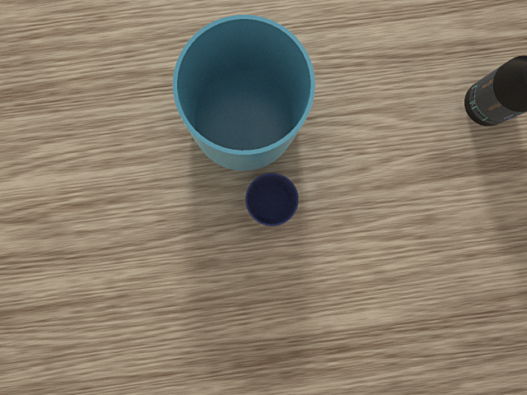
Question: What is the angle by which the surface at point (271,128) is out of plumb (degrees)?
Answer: approx. 90°

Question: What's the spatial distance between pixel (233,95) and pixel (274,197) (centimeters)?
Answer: approx. 12.5 centimetres

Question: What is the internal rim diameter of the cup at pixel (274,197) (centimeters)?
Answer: approx. 5.2 centimetres

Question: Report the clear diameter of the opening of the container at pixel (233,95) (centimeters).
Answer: approx. 11.8 centimetres

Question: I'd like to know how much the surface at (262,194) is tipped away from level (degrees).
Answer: approx. 0°

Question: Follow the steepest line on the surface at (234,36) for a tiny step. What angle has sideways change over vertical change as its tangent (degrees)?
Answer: approx. 1°

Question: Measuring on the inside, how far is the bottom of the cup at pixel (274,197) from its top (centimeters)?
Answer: approx. 3.6 centimetres

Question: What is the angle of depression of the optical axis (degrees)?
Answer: approx. 85°

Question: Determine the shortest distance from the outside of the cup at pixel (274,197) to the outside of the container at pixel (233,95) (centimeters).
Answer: approx. 1.0 centimetres

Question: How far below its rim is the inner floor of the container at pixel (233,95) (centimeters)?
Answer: approx. 14.5 centimetres

